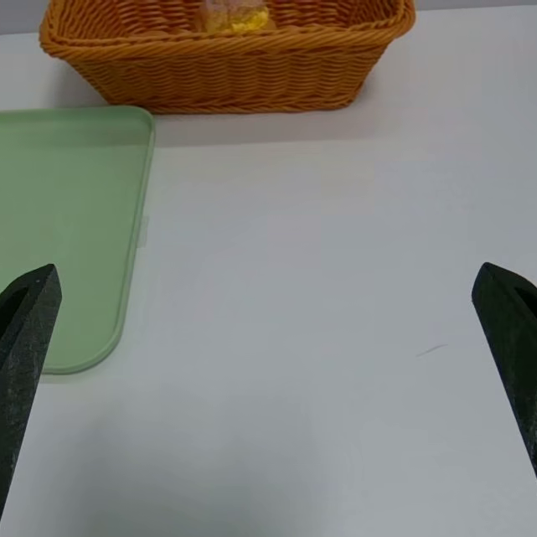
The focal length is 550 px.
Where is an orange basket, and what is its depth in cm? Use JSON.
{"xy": [156, 65], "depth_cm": 42.8}
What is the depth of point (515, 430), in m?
0.305
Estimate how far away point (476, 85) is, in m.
0.482
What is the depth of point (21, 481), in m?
0.311
